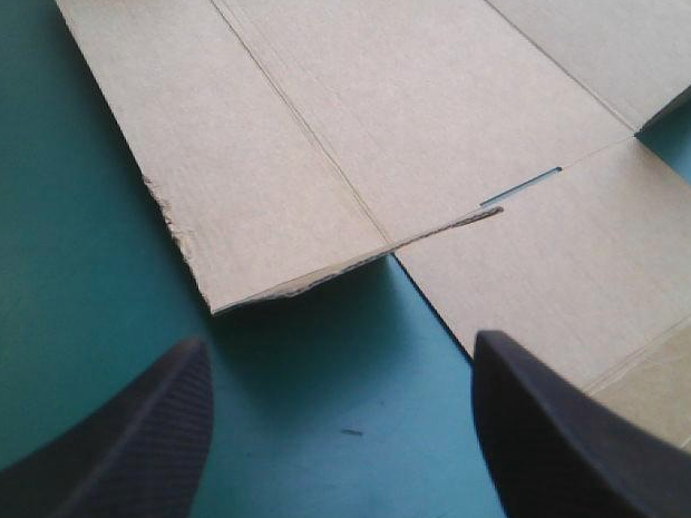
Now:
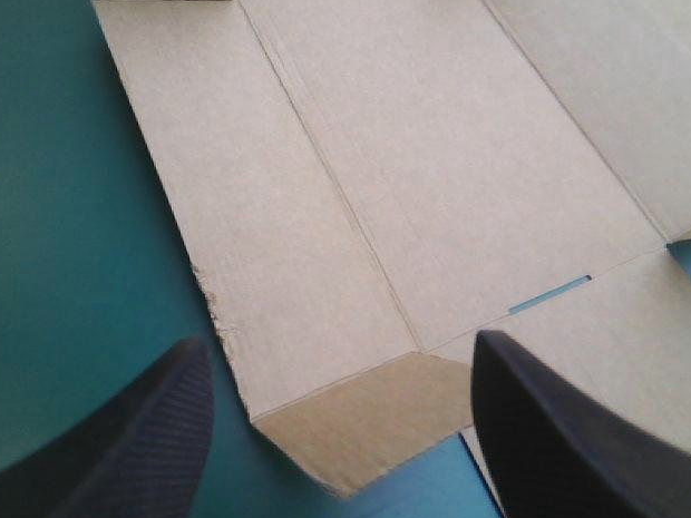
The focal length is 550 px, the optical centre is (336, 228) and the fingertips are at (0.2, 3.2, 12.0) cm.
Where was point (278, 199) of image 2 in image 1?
[232, 120]
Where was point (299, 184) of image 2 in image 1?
[254, 108]
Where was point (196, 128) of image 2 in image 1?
[144, 62]
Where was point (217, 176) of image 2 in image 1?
[167, 101]
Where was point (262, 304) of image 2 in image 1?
[220, 209]
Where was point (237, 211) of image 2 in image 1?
[190, 130]
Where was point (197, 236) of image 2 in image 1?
[148, 151]
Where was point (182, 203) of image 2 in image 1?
[131, 123]
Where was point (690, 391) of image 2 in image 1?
[680, 262]
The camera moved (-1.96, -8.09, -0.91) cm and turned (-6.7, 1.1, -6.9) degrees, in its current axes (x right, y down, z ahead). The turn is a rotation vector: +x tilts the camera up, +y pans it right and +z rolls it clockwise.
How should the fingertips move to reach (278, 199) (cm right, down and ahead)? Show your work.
In image 1: (232, 120)
Lens distortion: small
Without the rotation = (232, 120) rotated by (6.7, -1.1, 6.9) degrees = (236, 38)
Disparity in y = 38 − 199 = -161 px
Pixels from centre = 38 − 228 = -190 px
Depth = (focal length × move down − pixels from centre × move ahead) ÷ disparity = (550 × (-8.09) − (-190) × (-0.91)) ÷ (-161) = (-4449.5 − 172.9) ÷ (-161) = -4622.4 ÷ (-161) = 28.7 cm
Right of the camera = (x − centre x) × depth ÷ focal length = (278 − 336) × 28.7 ÷ 550 = -3.0 cm
Down from the camera = (y − centre y) × depth ÷ focal length = (199 − 228) × 28.7 ÷ 550 = -1.5 cm
From the fingertips = (right, down, depth) − fingertips = (-3.0, -1.5, 28.7) − (0.2, 3.2, 12.0) = (-3.2, -4.7, 16.7) cm
If I closed now, would that point be between the fingertips? no
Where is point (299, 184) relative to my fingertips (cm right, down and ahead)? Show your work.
In image 1: (254, 108)
Lens distortion: small
Without the rotation = (254, 108) rotated by (6.7, -1.1, 6.9) degrees = (260, 28)
Disparity in y = 28 − 184 = -156 px
Pixels from centre = 28 − 228 = -200 px
Depth = (focal length × move down − pixels from centre × move ahead) ÷ disparity = (550 × (-8.09) − (-200) × (-0.91)) ÷ (-156) = (-4449.5 − 182) ÷ (-156) = -4631.5 ÷ (-156) = 29.7 cm
Right of the camera = (x − centre x) × depth ÷ focal length = (299 − 336) × 29.7 ÷ 550 = -2.0 cm
Down from the camera = (y − centre y) × depth ÷ focal length = (184 − 228) × 29.7 ÷ 550 = -2.4 cm
From the fingertips = (right, down, depth) − fingertips = (-2.0, -2.4, 29.7) − (0.2, 3.2, 12.0) = (-2.2, -5.6, 17.7) cm
If I closed now, would that point be between the fingertips? no
